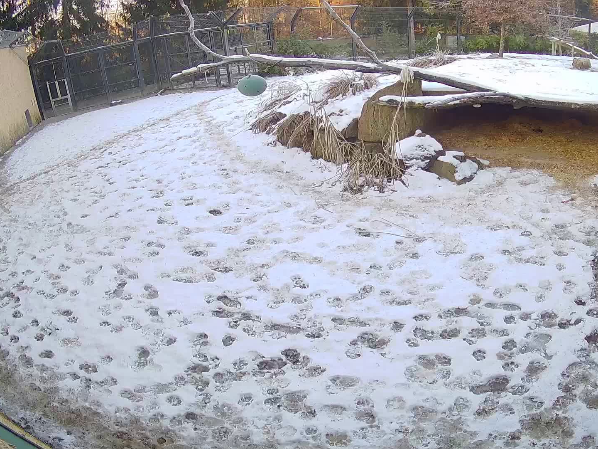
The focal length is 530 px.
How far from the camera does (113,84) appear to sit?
1238cm

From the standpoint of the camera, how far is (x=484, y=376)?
319cm

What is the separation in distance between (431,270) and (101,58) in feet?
34.2

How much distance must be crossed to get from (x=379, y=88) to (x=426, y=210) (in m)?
2.18

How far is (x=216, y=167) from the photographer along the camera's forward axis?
615 centimetres

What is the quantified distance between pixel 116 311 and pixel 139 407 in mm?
937

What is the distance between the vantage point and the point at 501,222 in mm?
4412

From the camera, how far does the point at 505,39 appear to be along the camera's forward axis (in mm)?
13854

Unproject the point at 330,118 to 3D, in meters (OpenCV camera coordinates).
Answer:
(0.35, -1.16, 5.81)

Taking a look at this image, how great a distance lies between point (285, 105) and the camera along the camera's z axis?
682 cm

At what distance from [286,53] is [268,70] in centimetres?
154

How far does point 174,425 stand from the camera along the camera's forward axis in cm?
323

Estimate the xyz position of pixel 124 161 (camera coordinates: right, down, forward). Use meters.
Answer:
(-2.20, -0.80, 6.92)

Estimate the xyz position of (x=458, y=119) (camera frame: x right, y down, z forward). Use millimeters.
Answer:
(1845, -1215, 6033)

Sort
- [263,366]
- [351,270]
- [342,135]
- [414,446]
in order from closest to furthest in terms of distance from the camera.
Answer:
[414,446]
[263,366]
[351,270]
[342,135]

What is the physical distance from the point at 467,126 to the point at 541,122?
794 mm

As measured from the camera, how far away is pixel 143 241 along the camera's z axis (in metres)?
4.85

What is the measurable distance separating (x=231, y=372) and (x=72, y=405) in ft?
3.29

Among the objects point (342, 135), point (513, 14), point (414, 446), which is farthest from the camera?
point (513, 14)

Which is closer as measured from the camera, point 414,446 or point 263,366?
point 414,446

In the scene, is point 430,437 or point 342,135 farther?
point 342,135

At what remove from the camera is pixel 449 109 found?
240 inches

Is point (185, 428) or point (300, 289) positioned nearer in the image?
point (185, 428)
